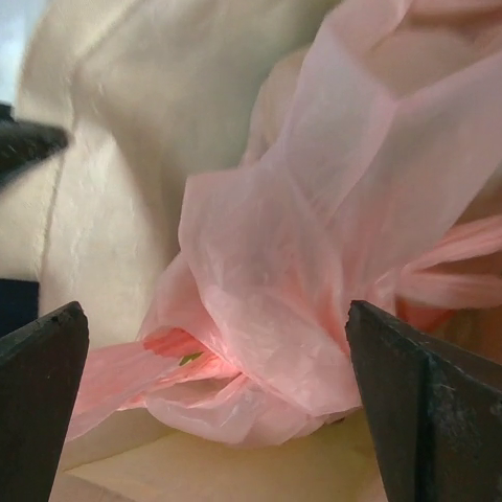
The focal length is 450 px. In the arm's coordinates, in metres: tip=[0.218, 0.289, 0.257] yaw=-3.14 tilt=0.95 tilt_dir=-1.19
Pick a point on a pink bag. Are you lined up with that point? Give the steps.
Pink bag: at (358, 178)
Where the gripper would land if lowered vertically: (242, 305)
Gap right in the image ~ 0.039 m
Gap up in the image ~ 0.046 m
Image right, in the arm's axes = (cos(yaw), sin(yaw)) = (cos(-3.14), sin(-3.14)) = (-1.000, -0.002)
Image up, in the arm's axes = (-sin(yaw), cos(yaw)) = (0.002, -1.000)
Move = gap right * image right + gap up * image up = 0.039 * (-1.000, -0.002) + 0.046 * (0.002, -1.000) = (-0.039, -0.046) m
Target = tip + move = (0.218, 0.289) + (-0.039, -0.046) = (0.179, 0.243) m
Length of the move = sqrt((-0.039)**2 + (-0.046)**2) = 0.060 m
Lined up (within 0.02 m)? 0.060 >= 0.02, so no
